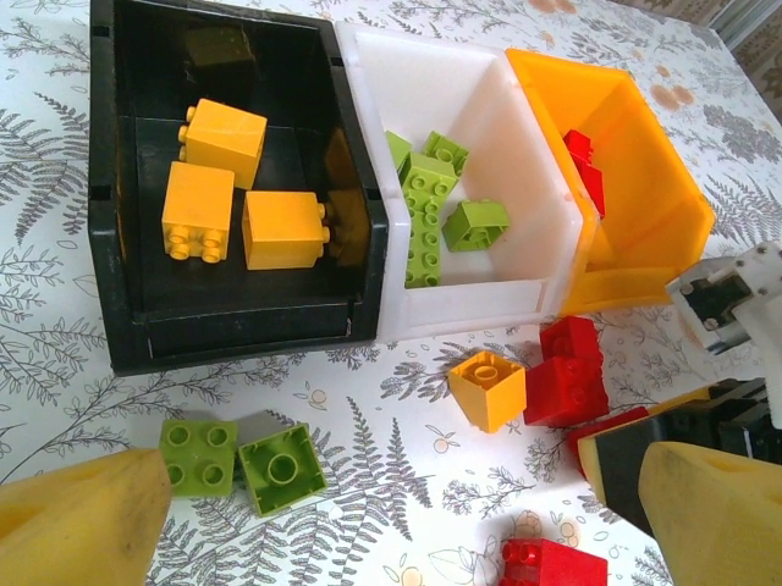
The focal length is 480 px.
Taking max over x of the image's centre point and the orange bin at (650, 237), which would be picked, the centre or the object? The object
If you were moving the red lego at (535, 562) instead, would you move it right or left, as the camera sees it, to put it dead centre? Left
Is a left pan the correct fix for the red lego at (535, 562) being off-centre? No
